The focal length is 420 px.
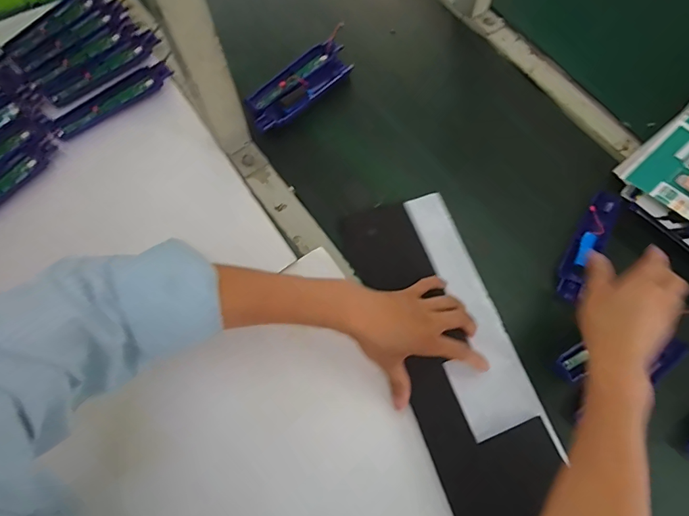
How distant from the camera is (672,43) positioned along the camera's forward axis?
2.739 ft

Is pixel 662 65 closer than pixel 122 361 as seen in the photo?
No

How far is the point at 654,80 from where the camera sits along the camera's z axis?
862 mm

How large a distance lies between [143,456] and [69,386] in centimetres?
20.4

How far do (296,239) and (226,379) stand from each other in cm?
18.6

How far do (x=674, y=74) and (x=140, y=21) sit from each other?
1.027 meters

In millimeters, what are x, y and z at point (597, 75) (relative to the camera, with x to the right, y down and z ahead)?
(555, -401, 893)

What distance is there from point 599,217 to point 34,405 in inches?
24.29

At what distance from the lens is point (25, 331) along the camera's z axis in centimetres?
29.0

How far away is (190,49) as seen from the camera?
41.9 cm

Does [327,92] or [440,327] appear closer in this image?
[440,327]

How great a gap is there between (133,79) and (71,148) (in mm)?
125

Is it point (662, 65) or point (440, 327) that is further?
point (662, 65)

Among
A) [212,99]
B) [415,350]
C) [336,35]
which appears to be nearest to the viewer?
[415,350]

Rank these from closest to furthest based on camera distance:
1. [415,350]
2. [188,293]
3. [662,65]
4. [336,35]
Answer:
[188,293]
[415,350]
[336,35]
[662,65]

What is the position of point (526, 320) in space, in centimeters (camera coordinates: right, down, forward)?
(22.6, 7.7, 50.9)

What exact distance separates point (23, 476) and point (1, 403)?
2.41 inches

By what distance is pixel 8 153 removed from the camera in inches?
21.30

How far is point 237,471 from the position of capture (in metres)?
0.498

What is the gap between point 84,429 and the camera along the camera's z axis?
45.8 cm

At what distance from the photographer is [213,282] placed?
1.248ft

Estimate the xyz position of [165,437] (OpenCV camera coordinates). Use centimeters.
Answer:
(-19.8, 20.1, 48.8)

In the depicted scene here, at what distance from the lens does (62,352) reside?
0.302 metres
